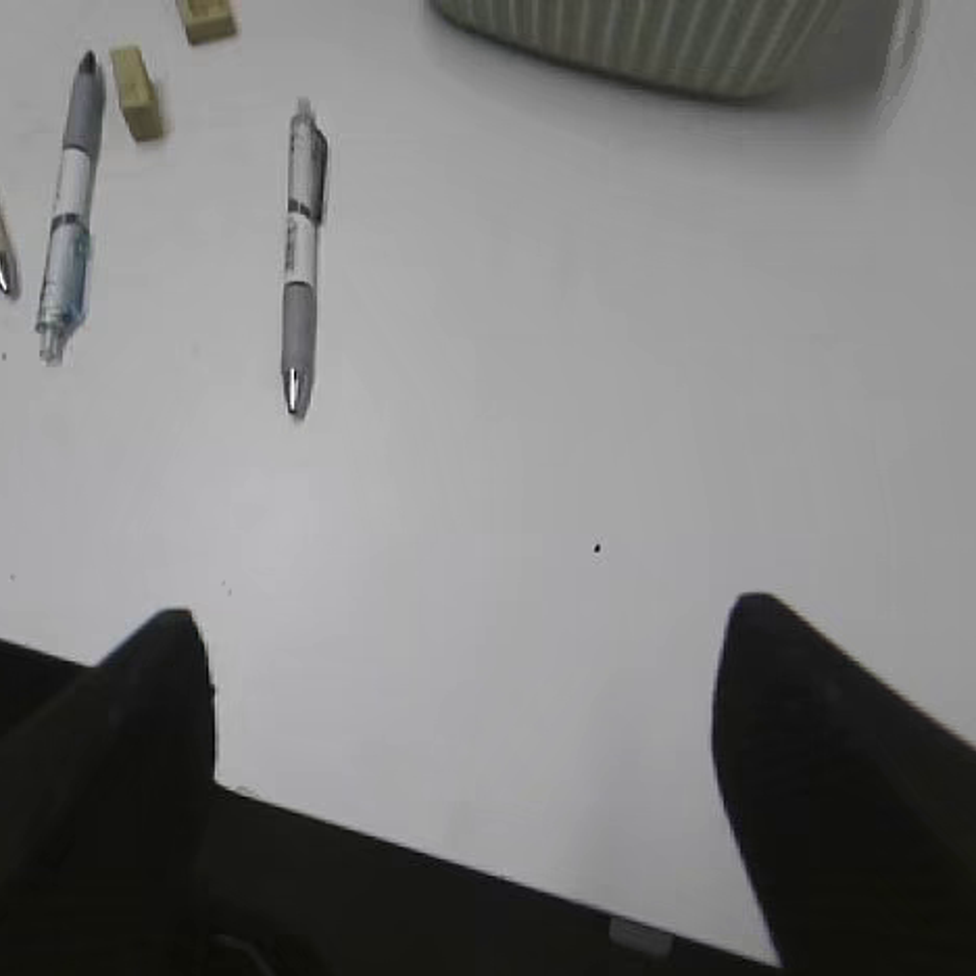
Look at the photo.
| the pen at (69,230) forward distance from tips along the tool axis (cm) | 31.8 |
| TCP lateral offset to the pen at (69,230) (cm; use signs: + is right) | -15.4 |
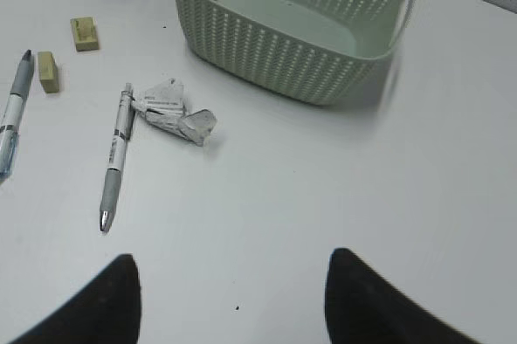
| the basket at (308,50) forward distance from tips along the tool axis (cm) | 27.0 |
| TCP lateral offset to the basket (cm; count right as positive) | +6.6 |
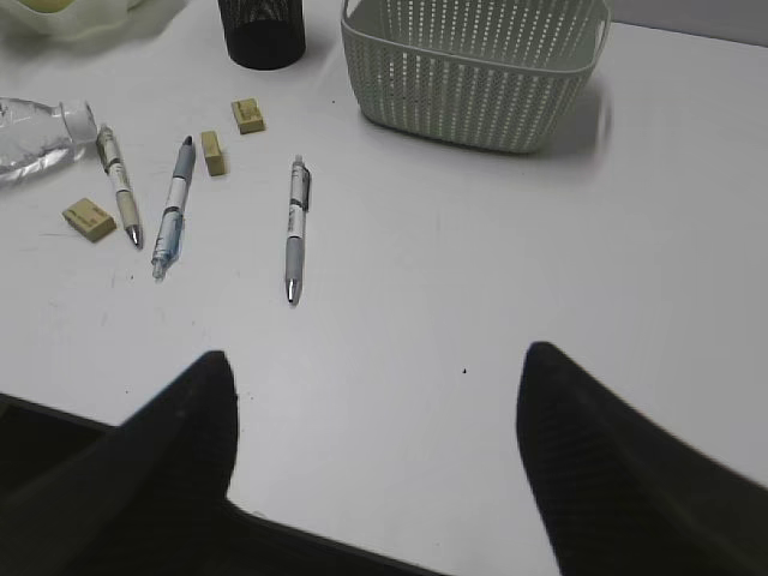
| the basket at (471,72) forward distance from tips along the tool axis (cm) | 35.6 |
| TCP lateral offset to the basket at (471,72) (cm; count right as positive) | +7.4 |
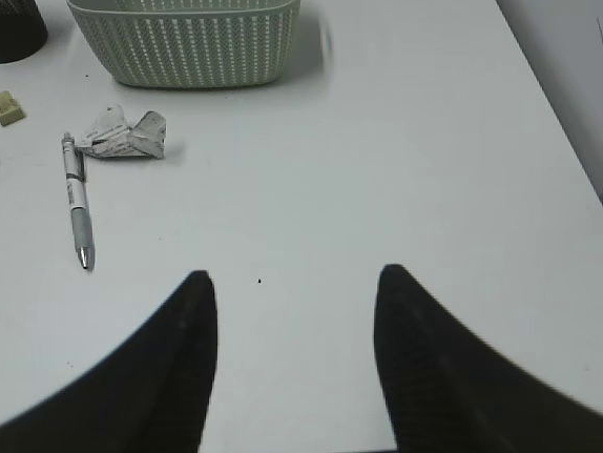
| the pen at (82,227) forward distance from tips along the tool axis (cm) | 25.5 |
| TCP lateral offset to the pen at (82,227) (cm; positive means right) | -16.0 |
